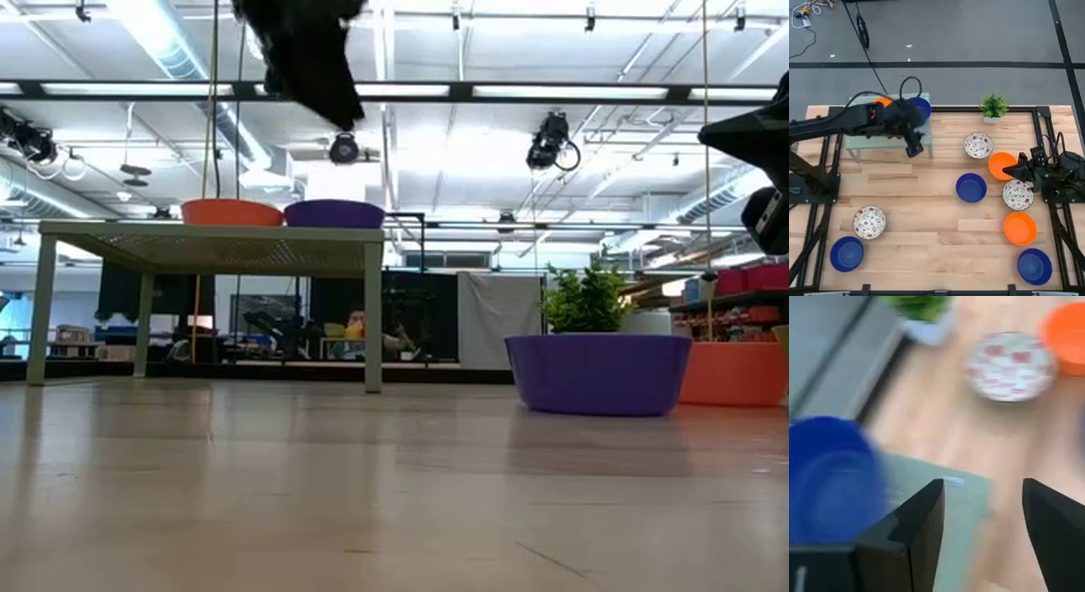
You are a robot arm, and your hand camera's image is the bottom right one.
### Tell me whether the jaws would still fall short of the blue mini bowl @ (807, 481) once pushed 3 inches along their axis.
Yes.

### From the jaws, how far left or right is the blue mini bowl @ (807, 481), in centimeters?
Should be 14.4 centimeters to the left.

